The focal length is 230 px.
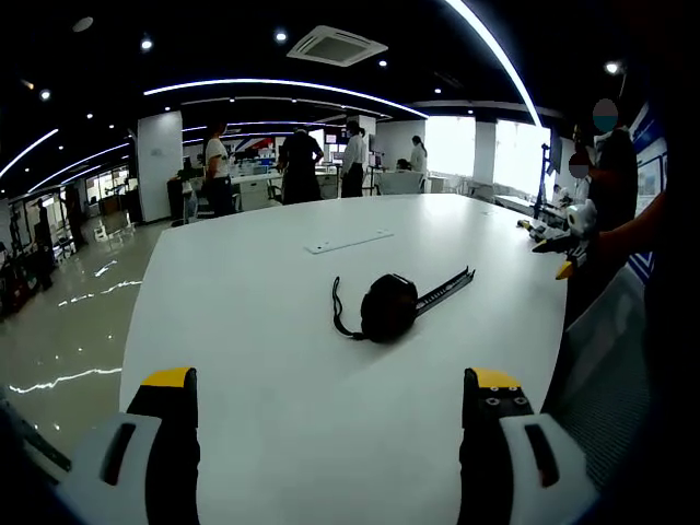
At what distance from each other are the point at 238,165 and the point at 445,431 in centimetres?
611.5

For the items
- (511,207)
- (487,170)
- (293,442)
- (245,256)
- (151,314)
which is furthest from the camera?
(487,170)

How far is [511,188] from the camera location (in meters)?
3.967

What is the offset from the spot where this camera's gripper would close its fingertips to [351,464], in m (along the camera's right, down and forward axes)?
(0.007, 0.126, 0.041)

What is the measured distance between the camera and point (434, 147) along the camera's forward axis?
552.6 centimetres

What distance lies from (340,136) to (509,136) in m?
3.951

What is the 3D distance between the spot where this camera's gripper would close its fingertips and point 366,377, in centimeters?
16.2

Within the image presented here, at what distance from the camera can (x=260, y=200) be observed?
10.073ft

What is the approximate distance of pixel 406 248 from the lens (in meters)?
0.629

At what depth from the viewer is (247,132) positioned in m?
5.565

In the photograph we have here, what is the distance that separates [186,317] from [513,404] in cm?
43.4

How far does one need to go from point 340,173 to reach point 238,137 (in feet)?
14.389

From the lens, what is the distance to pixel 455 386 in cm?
23.2

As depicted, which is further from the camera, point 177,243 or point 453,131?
point 453,131

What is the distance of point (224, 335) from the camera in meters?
0.307

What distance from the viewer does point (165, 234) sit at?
753 mm

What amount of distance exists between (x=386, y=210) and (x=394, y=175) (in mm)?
939

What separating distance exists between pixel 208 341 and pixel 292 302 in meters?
0.160

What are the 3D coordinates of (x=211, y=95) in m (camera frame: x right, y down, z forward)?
(-2.869, -3.805, 3.496)

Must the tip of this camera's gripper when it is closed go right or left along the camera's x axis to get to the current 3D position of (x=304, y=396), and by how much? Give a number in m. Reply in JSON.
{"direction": "left", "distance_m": 0.044}

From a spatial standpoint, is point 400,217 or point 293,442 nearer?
point 293,442

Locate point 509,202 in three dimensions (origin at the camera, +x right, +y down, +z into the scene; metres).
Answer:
(2.303, -0.863, 2.449)

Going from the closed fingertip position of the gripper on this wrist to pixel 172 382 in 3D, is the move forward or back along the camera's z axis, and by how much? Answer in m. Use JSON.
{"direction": "back", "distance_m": 0.040}

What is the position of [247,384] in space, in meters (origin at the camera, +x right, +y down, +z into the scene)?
(-0.111, 0.142, 0.236)

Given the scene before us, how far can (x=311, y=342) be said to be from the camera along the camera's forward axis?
308 mm

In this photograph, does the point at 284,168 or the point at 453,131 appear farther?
the point at 453,131

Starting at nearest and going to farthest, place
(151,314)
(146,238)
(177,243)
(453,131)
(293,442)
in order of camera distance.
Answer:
(293,442) → (151,314) → (177,243) → (146,238) → (453,131)
